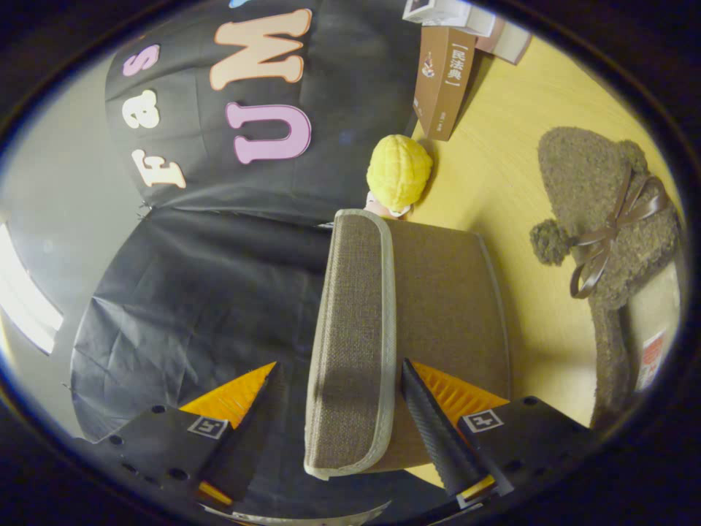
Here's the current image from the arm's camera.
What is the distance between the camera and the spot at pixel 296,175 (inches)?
36 in
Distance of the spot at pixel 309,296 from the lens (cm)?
82 cm
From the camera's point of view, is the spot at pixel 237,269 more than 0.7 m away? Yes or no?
yes
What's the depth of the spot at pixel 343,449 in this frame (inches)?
4 in
